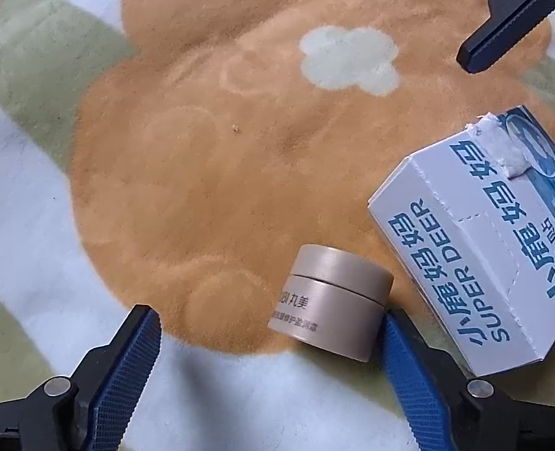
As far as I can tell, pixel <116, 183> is 15.0 cm from the camera.
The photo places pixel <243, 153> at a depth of 14.7 cm.
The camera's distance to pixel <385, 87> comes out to 15.0 cm.
